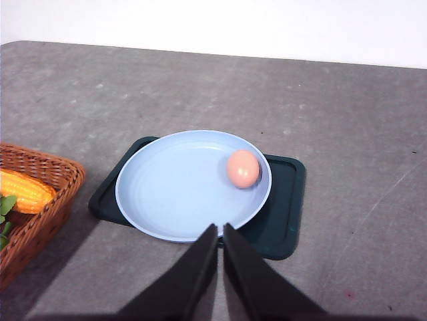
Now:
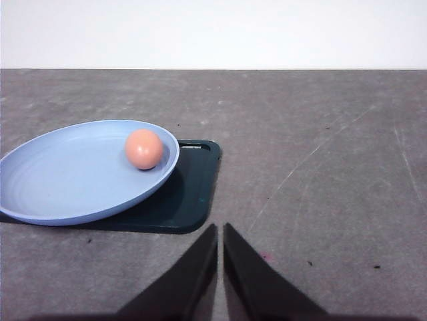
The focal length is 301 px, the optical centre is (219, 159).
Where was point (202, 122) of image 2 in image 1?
[285, 132]
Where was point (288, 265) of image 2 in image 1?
[370, 307]
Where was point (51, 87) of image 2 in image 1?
[139, 74]
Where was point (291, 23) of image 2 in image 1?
[386, 18]
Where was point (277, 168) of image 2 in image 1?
[361, 197]
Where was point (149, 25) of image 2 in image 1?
[234, 12]
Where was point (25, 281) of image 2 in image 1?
hidden
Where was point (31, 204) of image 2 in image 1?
[149, 213]
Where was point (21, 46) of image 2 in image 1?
[109, 25]
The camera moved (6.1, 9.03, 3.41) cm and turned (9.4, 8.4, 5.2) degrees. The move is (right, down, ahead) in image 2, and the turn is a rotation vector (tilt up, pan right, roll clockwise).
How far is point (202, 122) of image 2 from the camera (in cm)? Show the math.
In image 1: (285, 132)
Lens distortion: small
Without the rotation = (285, 132) rotated by (-9.4, -8.4, -5.2) degrees = (239, 178)
Disparity in y = 178 - 122 = 56 px
Pixels from centre = 178 - 159 = 19 px
Depth = (focal length * move down - pixels from centre * move ahead) / disparity = (301 * 9.03 - 19 * 3.41) / 56 = (2718.03 - 64.79) / 56 = 2653.24 / 56 = 47.4 cm
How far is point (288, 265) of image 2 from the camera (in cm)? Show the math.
In image 1: (370, 307)
Lens distortion: small
Without the rotation = (370, 307) rotated by (-9.4, -8.4, -5.2) degrees = (344, 348)
Disparity in y = 348 - 265 = 83 px
Pixels from centre = 348 - 159 = 189 px
Depth = (focal length * move down - pixels from centre * move ahead) / disparity = (301 * 9.03 - 189 * 3.41) / 83 = (2718.03 - 644.49) / 83 = 2073.54 / 83 = 25.0 cm
